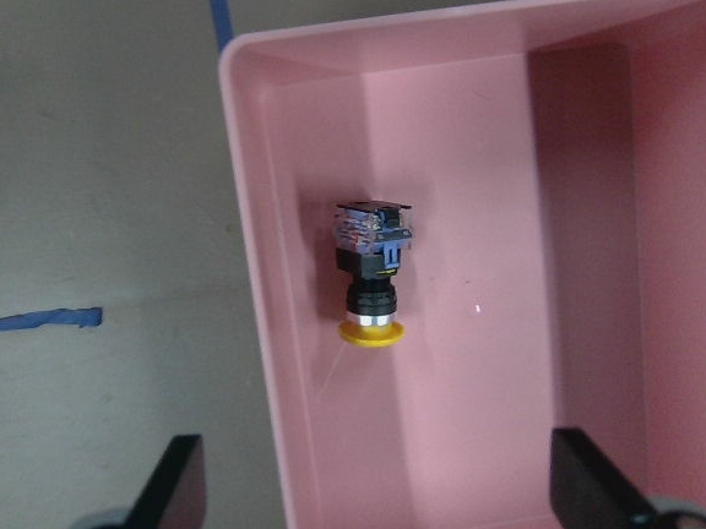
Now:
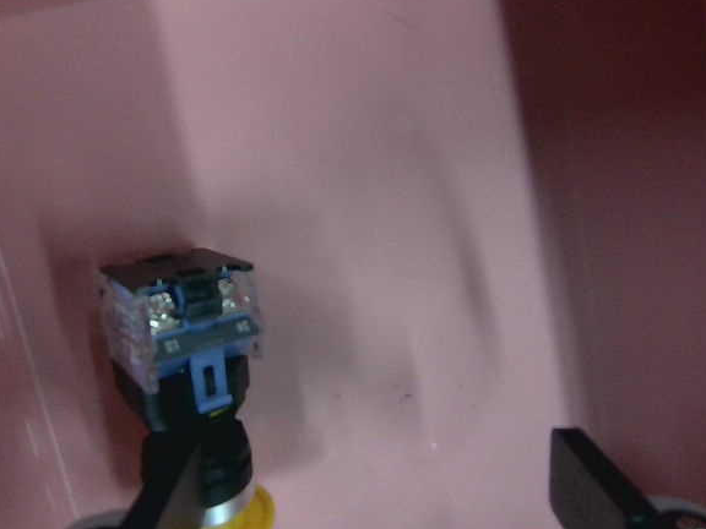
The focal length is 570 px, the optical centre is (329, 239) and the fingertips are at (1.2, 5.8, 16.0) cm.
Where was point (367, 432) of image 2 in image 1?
[446, 299]
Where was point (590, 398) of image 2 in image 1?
[559, 293]
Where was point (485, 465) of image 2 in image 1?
[503, 322]
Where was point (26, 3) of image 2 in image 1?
[302, 77]
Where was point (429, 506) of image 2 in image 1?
[474, 341]
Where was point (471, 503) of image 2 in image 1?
[495, 341]
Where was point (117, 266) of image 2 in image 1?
[342, 205]
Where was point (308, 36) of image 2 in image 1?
[434, 100]
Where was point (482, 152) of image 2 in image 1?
[514, 163]
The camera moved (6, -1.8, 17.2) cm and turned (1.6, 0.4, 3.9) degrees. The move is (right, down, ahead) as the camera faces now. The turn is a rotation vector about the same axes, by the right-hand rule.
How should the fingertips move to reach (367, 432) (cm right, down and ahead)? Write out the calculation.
Same point in image 1: (446, 299)
Lens distortion: small
Corrected for the turn = (446, 299) rotated by (-1.6, -0.4, -3.9) degrees = (447, 307)
Disparity in y = 307 - 432 = -125 px
Pixels from centre = 307 - 239 = 68 px
Depth = (focal length × move down - pixels from centre × move ahead) / disparity = (570 × (-1.8) - 68 × 17.2) / (-125) = (-1026 - 1169.6) / (-125) = -2195.6 / (-125) = 17.6 cm
Right of the camera = (x - centre x) × depth / focal length = (367 - 329) × 17.6 / 570 = 1.2 cm
Down from the camera = (y - centre y) × depth / focal length = (432 - 239) × 17.6 / 570 = 6.0 cm
From the fingertips = (right, down, depth) - fingertips = (1.2, 6.0, 17.6) - (1.2, 5.8, 16.0) = (0.0, 0.2, 1.6) cm
If I closed now, would that point be between the fingertips? no
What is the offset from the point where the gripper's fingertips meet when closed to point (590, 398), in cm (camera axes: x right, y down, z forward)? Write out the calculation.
Same point in image 1: (559, 293)
Lens distortion: small
Corrected for the turn = (559, 293) rotated by (-1.6, -0.4, -3.9) degrees = (559, 293)
Disparity in y = 293 - 398 = -105 px
Pixels from centre = 293 - 239 = 54 px
Depth = (focal length × move down - pixels from centre × move ahead) / disparity = (570 × (-1.8) - 54 × 17.2) / (-105) = (-1026 - 928.8) / (-105) = -1954.8 / (-105) = 18.6 cm
Right of the camera = (x - centre x) × depth / focal length = (590 - 329) × 18.6 / 570 = 8.5 cm
Down from the camera = (y - centre y) × depth / focal length = (398 - 239) × 18.6 / 570 = 5.2 cm
From the fingertips = (right, down, depth) - fingertips = (8.5, 5.2, 18.6) - (1.2, 5.8, 16.0) = (7.3, -0.6, 2.6) cm
If I closed now, would that point be between the fingertips? no
